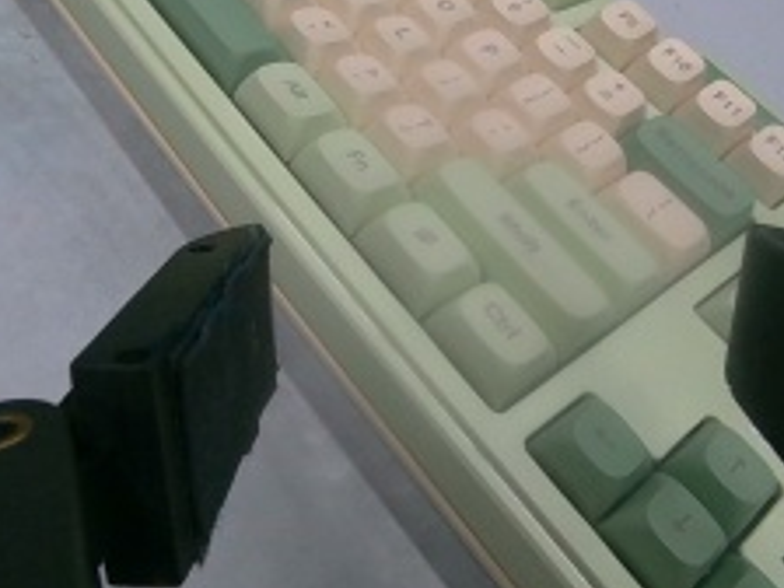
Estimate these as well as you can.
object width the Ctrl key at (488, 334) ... 2.1 cm
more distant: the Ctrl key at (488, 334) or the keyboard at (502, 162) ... the keyboard
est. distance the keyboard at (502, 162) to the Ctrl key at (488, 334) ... 4.8 cm
